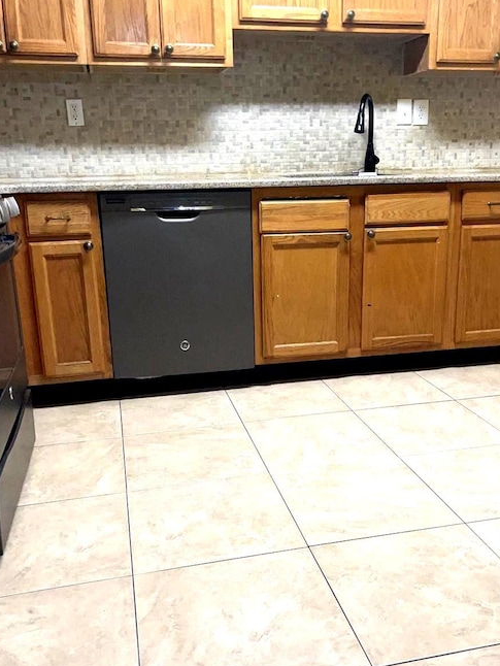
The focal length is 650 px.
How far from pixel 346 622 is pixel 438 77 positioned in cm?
274

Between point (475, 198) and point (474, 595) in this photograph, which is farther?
point (475, 198)

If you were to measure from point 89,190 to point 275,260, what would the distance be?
0.79m

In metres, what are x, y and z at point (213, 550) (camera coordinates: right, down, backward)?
(-0.09, 0.55, -1.66)

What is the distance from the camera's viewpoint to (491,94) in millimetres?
3308

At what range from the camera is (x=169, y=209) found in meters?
2.57

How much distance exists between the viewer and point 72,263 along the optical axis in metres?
2.57

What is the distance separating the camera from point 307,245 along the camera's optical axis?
2.74m

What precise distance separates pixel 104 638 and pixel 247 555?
1.33 ft

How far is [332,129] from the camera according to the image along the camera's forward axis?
10.4ft

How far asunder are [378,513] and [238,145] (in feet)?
6.40

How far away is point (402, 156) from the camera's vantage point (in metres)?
3.28

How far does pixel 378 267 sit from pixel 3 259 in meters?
1.60

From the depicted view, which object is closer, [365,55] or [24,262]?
[24,262]

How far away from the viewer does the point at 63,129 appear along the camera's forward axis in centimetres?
296

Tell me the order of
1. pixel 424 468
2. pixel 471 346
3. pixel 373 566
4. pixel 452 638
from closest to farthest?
pixel 452 638, pixel 373 566, pixel 424 468, pixel 471 346

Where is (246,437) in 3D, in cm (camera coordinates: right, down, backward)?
(-1, 37, -233)

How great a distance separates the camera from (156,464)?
2.14m

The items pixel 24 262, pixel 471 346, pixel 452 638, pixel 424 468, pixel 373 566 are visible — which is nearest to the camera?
pixel 452 638

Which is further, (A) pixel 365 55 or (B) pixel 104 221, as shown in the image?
(A) pixel 365 55

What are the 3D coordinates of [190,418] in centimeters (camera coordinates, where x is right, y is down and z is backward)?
(-23, 33, -252)

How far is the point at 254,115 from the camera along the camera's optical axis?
10.2ft

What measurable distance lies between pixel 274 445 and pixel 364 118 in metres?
1.77
